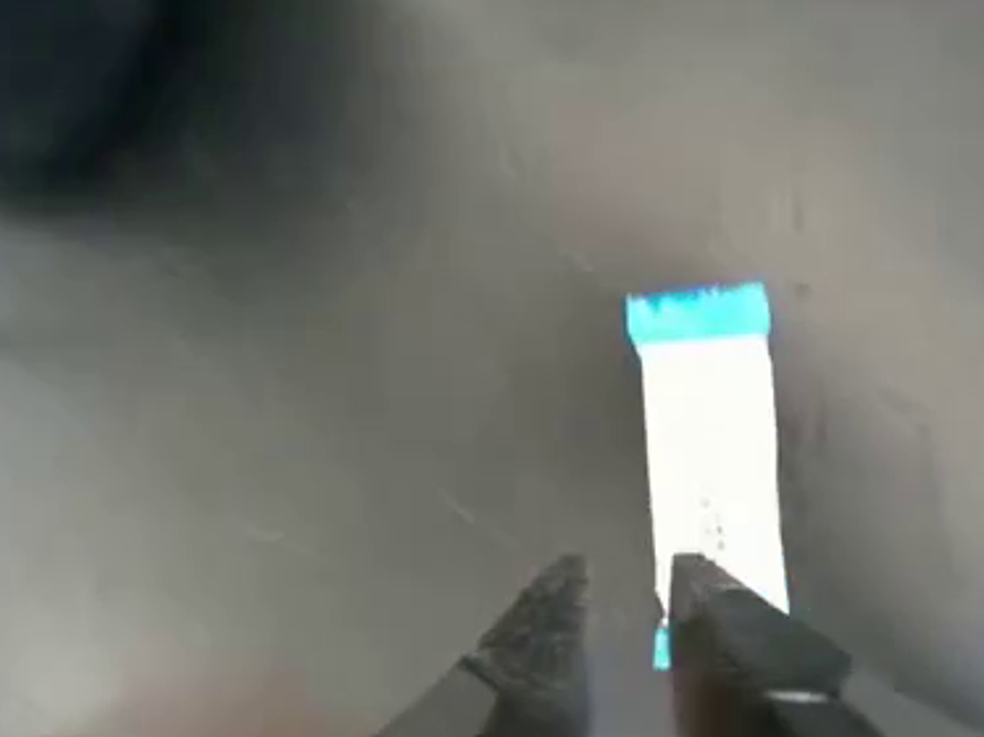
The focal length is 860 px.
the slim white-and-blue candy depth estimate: 0.204 metres
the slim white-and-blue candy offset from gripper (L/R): right 0.024 metres
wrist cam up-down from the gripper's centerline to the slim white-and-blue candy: up 0.010 metres
